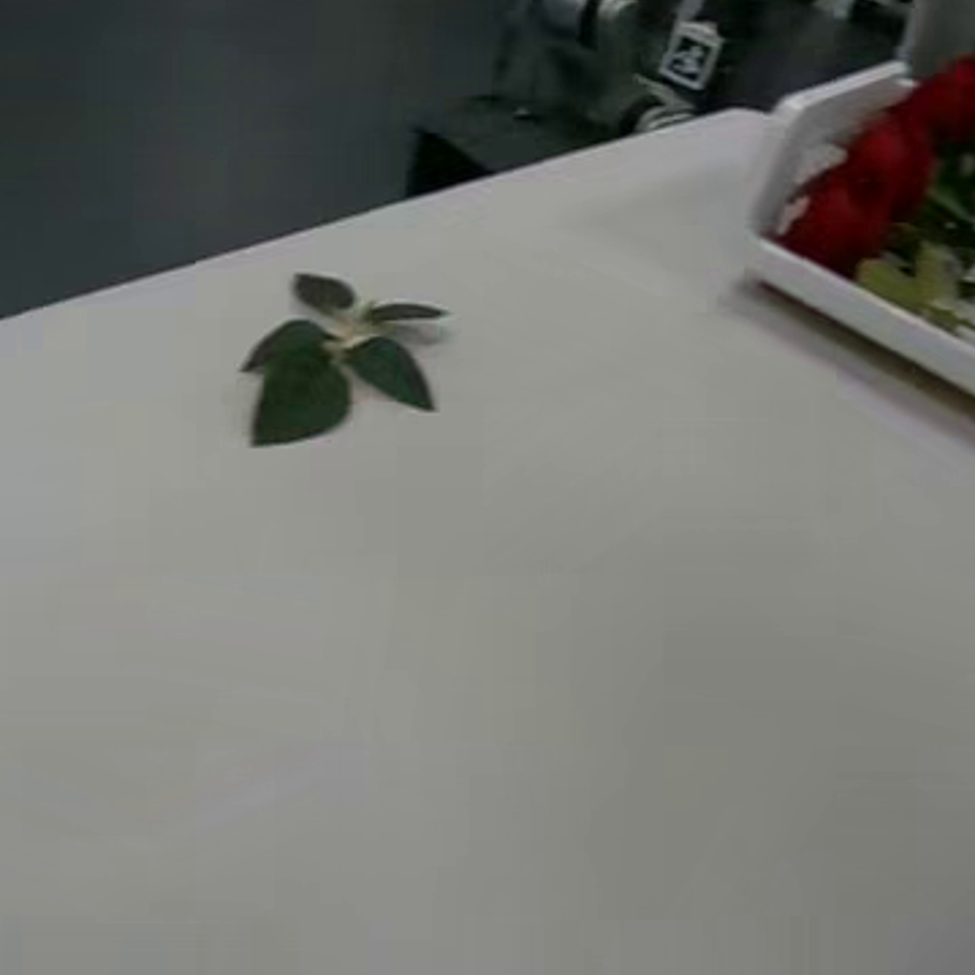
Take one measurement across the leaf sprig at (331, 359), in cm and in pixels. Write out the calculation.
Real size ≈ 8.5 cm
Endpoints: (248, 359), (414, 359)
Size in the image = 414 − 248 = 166 px
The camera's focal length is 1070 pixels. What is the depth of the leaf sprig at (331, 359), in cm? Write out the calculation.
Distance from the camera = focal length × real size ÷ size in the image = 1070 × 8.5 ÷ 166 = 54.8 cm
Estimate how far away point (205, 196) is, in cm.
234.7
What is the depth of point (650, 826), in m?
0.385
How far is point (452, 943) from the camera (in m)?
0.333
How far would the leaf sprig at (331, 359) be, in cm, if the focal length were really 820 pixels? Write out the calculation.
Distance from the camera = focal length × real size ÷ size in the image = 820 × 8.5 ÷ 166 = 42.0 cm
